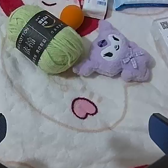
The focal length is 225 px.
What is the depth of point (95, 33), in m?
0.383
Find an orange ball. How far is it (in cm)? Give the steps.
Position in the image: (71, 16)
Opposite edges: (63, 9), (82, 22)
Size in the image = sqrt((82 - 63)**2 + (22 - 9)**2) = 23 px
Physical size ~ 3.9 cm
Depth = focal length * physical size / size in the image = 225 * 3.9 / 23 = 38.2 cm
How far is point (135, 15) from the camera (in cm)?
40.3
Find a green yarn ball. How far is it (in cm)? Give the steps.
Position in the image: (43, 38)
Opposite edges: (13, 12), (75, 64)
Size in the image = sqrt((75 - 13)**2 + (64 - 12)**2) = 81 px
Physical size ~ 11.7 cm
Depth = focal length * physical size / size in the image = 225 * 11.7 / 81 = 32.5 cm
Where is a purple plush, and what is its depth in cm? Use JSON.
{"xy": [116, 55], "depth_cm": 32.6}
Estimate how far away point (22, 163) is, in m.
0.283
